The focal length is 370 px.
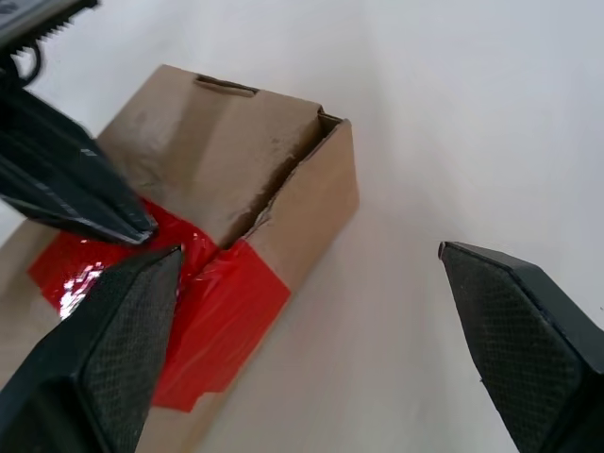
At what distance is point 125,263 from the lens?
79 mm

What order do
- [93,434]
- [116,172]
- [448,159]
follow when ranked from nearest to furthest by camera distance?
[93,434] → [116,172] → [448,159]

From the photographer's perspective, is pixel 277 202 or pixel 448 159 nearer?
pixel 277 202

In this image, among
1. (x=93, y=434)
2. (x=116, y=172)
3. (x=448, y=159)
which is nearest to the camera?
(x=93, y=434)

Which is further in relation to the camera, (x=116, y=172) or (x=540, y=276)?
(x=116, y=172)

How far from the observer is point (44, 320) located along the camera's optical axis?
121mm

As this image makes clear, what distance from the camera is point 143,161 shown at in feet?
0.46

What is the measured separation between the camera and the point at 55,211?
98 millimetres

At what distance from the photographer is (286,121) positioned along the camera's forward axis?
0.414 ft

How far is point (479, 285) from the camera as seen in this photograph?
82mm

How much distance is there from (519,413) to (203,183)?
0.341ft

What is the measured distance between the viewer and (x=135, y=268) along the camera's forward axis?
76 millimetres

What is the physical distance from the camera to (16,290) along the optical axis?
0.423 feet

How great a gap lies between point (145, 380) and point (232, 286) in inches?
1.67

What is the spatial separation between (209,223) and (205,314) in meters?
0.03

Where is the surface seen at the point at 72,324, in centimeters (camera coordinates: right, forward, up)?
(-3.7, 6.1, -1.6)

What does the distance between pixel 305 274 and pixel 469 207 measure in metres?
0.07

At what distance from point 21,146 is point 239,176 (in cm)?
6.2

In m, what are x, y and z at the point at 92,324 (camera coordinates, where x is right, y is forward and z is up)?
(-0.033, 0.060, -0.016)

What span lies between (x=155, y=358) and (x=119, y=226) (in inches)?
1.60

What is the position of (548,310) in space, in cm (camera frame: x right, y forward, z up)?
(4.3, 6.3, -1.4)

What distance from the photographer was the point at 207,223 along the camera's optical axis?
0.12 m

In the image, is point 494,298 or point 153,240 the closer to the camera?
point 494,298
